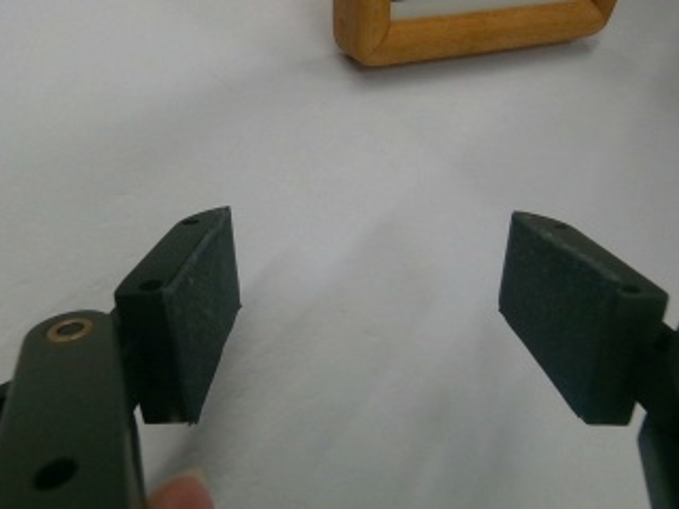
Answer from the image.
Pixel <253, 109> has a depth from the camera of 152 millimetres.
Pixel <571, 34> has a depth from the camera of 188 millimetres.
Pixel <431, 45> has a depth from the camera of 163 millimetres.
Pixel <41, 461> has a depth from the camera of 47 millimetres.
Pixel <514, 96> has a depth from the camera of 181 millimetres.
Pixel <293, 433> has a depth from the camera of 109 millimetres.
